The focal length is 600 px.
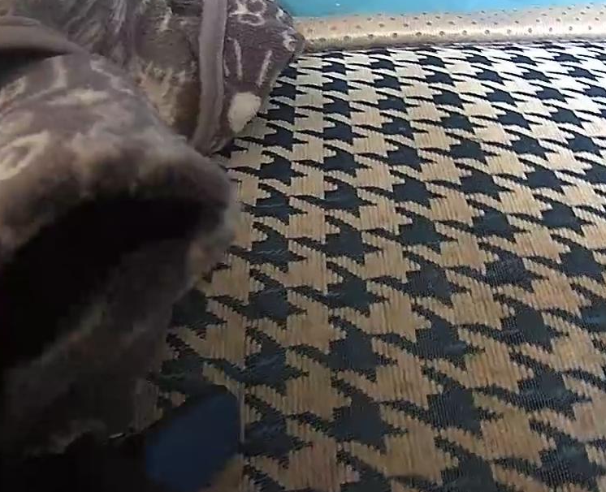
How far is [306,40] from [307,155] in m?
0.108

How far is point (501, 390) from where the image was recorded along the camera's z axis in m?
0.147

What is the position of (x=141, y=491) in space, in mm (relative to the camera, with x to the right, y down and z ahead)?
(-23, 32, 75)

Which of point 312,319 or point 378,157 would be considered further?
point 378,157

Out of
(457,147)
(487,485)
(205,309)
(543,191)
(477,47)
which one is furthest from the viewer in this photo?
(477,47)

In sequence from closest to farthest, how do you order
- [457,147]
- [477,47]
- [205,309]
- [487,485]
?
[487,485] → [205,309] → [457,147] → [477,47]

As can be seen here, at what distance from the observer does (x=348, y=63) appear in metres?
0.296

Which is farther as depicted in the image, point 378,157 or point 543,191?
point 378,157

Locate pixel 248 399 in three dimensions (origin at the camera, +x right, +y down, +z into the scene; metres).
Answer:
(-0.015, 0.040, 0.156)

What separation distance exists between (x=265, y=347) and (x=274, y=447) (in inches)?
1.25

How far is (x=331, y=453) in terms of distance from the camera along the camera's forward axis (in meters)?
0.141

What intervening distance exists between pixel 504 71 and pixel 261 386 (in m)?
0.205

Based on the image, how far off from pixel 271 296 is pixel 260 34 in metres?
0.105

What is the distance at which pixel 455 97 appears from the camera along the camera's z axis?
0.259 meters

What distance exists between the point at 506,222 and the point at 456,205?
19mm

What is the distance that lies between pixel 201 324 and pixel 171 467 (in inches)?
2.95

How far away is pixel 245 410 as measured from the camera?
0.504 feet

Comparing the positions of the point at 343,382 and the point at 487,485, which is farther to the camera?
the point at 343,382

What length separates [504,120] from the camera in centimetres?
24.0

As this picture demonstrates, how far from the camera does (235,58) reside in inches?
8.71

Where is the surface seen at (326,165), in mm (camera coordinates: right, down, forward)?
(9, -30, 227)

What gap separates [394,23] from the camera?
318 mm

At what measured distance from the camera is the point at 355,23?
0.323 metres
